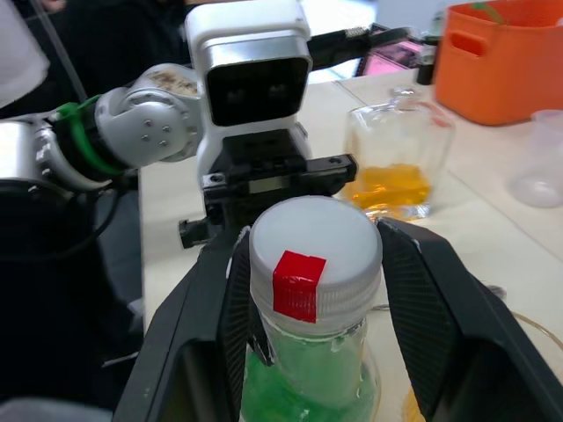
Prompt: Tell me the distance from the viewpoint to the white cap near (314, 250). Use inches. Just the number.
Response: 3.4

Prompt: closer one? pixel (304, 69) / pixel (214, 317)
Response: pixel (214, 317)

Prompt: I want to know how far the white cap near (314, 250) is from pixel (292, 46). Use inches. Just the number.
Response: 3.0

Prompt: Depth of pixel (120, 120) from the viewer (inches)? Just the number.
Response: 8.8

Prompt: What depth does the camera see pixel (49, 191) at (inches)? Just the number.
Response: 9.8

